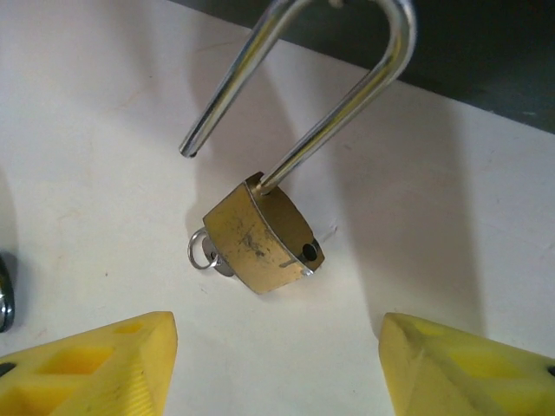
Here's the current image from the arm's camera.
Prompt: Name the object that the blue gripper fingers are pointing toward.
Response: A padlock, but the fingers are yellow.

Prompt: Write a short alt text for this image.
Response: An unlocked brass padlock in front of a yellow two-fingered gripper.

Prompt: Of the two, the surface at [536, 194] and the surface at [149, 66], which one is farther back?
Response: The surface at [149, 66]

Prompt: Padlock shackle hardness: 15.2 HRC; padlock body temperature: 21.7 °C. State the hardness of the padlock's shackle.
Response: 15.2 HRC

Prompt: How far does the padlock @ [260, 247] lie from the point of view of this shot?
Response: Roughly 3.5 in

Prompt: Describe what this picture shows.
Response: An open brass padlock with a long silver shackle and a key in it hangs or rests against a white surface, with two yellow gripper fingers at the bottom of the view.

Prompt: What is the distance between the surface at [149, 66] and the padlock @ [260, 247], measured point to point?
Response: Roughly 3.8 in

